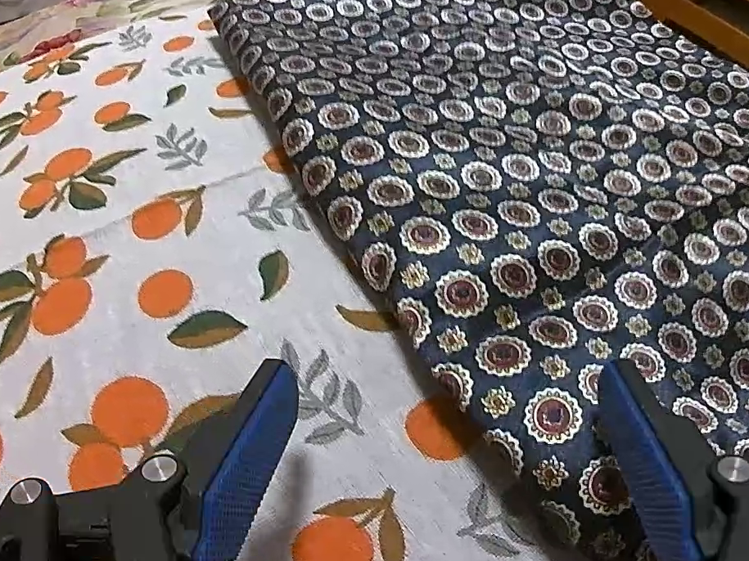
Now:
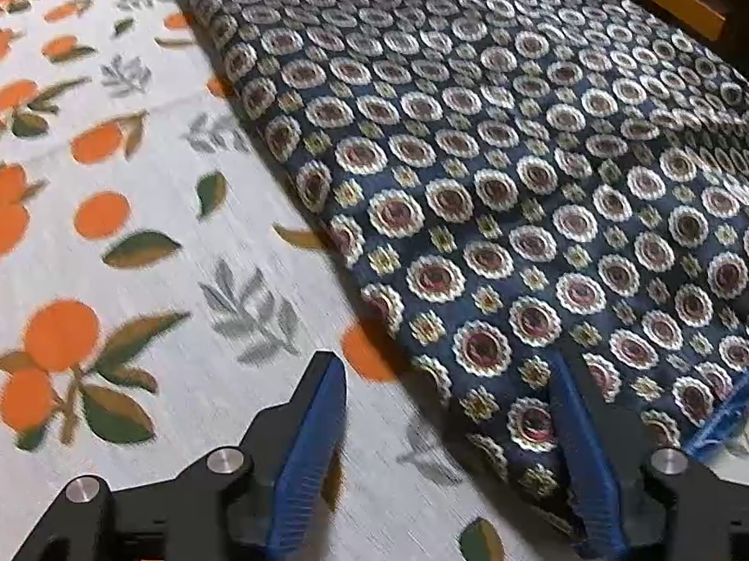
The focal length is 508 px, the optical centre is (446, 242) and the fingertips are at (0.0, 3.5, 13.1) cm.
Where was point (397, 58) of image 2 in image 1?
[454, 126]
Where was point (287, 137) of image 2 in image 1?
[349, 216]
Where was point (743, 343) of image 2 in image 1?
out of view
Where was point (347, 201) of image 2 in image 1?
[413, 283]
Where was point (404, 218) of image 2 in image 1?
[470, 298]
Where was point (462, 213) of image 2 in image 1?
[525, 288]
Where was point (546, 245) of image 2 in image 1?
[608, 315]
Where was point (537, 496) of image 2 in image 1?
[606, 558]
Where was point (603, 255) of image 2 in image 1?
[663, 323]
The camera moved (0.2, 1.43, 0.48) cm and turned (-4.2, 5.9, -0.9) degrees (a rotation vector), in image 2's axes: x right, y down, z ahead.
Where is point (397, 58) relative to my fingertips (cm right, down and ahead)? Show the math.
Match in image 1: (454, 126)
Lens distortion: too large to triangulate
Depth ≈ 20.3 cm
Right of the camera ≈ -2.1 cm
Down from the camera ≈ -7.8 cm
Offset = (right, down, depth) - fingertips = (-2.1, -7.8, 20.3) - (0.0, 3.5, 13.1) = (-2.1, -11.3, 7.2) cm
If I closed now, would that point be between the fingertips? no
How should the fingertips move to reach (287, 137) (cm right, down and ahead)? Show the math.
Match in image 1: (349, 216)
Lens distortion: too large to triangulate
Depth ≈ 16.8 cm
Right of the camera ≈ -5.5 cm
Down from the camera ≈ -3.6 cm
Offset = (right, down, depth) - fingertips = (-5.5, -3.6, 16.8) - (0.0, 3.5, 13.1) = (-5.5, -7.1, 3.7) cm
If I closed now, would that point be between the fingertips? no
